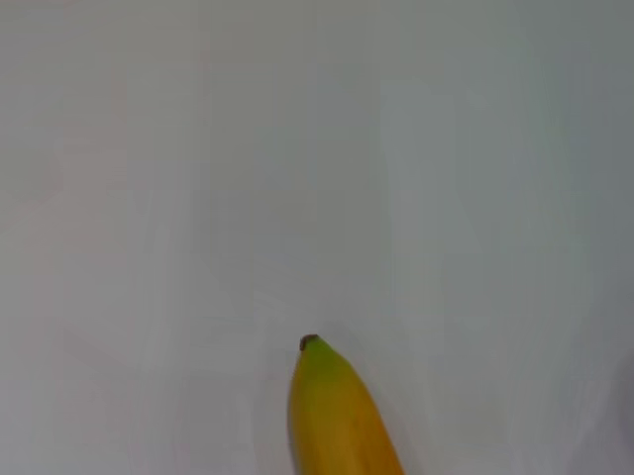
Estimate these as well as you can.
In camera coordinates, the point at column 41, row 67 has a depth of 14 in.
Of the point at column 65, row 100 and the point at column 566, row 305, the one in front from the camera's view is the point at column 566, row 305.
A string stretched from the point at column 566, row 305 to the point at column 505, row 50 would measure 7 in.
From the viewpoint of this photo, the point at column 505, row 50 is 15 in away.
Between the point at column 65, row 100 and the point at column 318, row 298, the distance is 7 in.
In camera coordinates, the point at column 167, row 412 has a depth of 10 in.
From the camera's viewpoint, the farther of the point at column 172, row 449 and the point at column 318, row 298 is the point at column 318, row 298.
